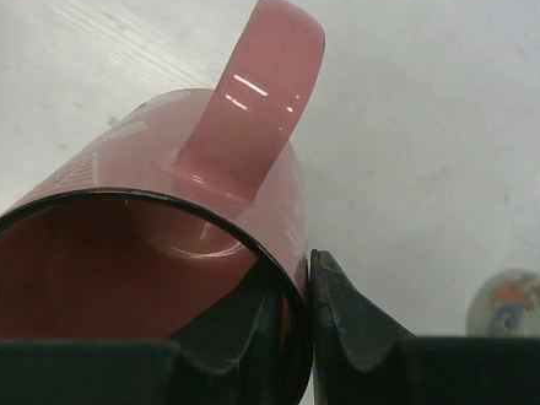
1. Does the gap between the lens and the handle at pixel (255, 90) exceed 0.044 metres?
Yes
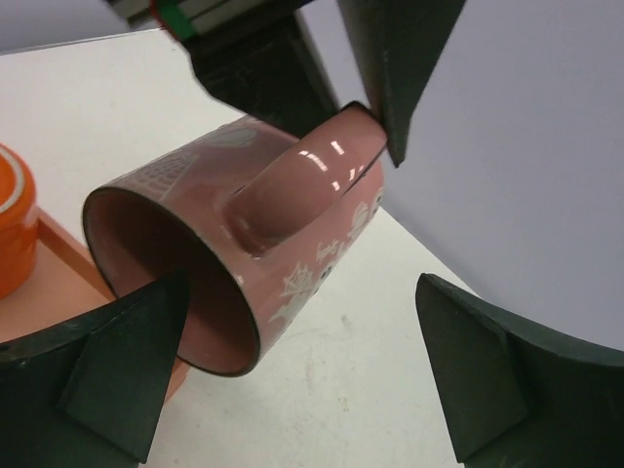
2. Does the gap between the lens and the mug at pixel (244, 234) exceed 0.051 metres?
Yes
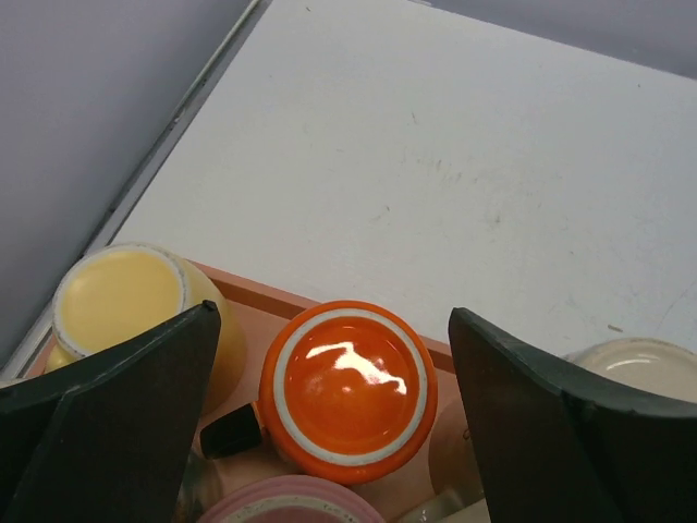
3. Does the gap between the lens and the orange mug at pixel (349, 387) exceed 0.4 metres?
No
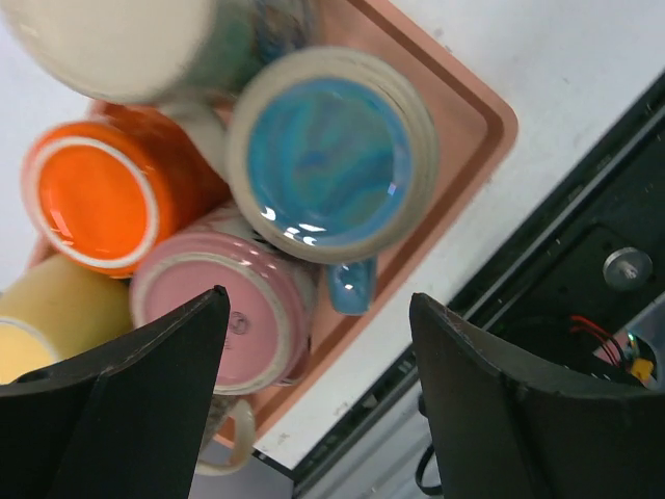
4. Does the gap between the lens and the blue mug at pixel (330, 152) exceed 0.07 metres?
Yes
